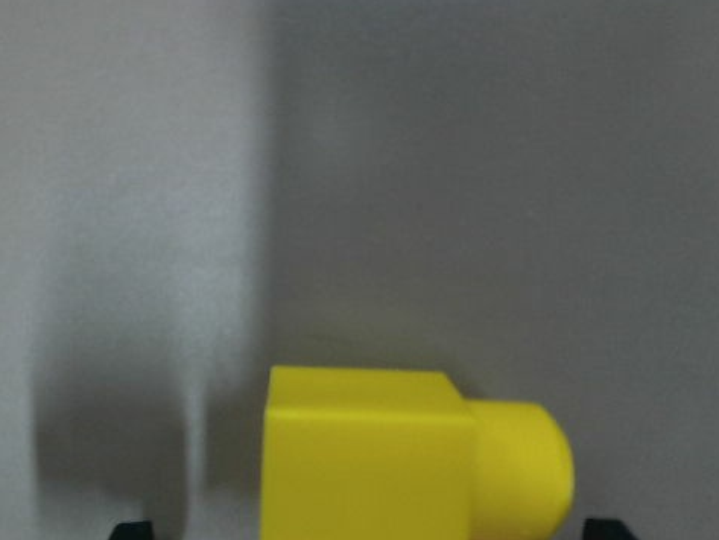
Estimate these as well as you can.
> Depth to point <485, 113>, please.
0.149 m
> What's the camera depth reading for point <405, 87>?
0.147 m
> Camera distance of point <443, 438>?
0.123 m
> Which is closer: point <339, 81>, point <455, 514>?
point <455, 514>
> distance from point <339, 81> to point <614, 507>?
0.112 m
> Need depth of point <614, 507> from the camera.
0.162 m
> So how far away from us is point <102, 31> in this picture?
0.141 m
